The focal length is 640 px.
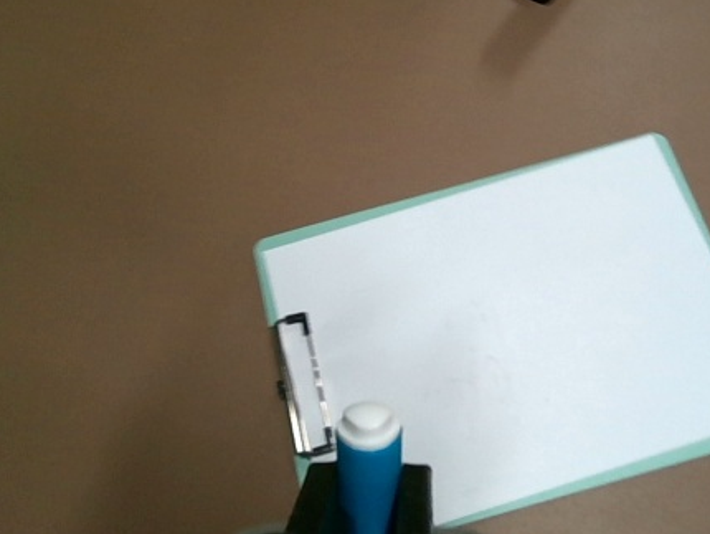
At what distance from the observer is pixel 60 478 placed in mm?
439

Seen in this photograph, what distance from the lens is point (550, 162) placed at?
0.46 m

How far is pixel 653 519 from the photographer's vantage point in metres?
0.37

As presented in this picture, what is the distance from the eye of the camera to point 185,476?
0.42 m

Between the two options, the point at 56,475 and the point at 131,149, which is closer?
the point at 56,475

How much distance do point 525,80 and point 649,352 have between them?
0.743 feet

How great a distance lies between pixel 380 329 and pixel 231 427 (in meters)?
0.12

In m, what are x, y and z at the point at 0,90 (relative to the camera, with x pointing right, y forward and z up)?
(-0.294, 0.561, 0.147)

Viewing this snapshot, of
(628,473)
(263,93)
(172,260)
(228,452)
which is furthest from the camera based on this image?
(263,93)

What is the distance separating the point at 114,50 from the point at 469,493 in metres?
0.45

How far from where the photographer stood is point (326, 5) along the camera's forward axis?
1.773ft

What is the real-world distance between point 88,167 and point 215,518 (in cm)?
28.6

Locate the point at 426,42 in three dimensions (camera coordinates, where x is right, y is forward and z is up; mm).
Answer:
(58, 513, 181)

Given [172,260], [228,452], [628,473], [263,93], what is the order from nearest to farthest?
[628,473], [228,452], [172,260], [263,93]

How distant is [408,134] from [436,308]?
140mm

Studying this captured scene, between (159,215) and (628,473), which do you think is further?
(159,215)

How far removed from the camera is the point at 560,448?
0.39 meters

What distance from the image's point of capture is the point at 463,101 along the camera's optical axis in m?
0.49

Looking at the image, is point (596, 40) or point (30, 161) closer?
point (596, 40)

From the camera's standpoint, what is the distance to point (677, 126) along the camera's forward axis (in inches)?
17.83

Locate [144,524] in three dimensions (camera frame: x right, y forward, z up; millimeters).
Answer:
(-134, 419, -165)

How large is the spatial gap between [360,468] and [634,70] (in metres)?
0.44

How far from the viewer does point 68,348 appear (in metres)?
0.47
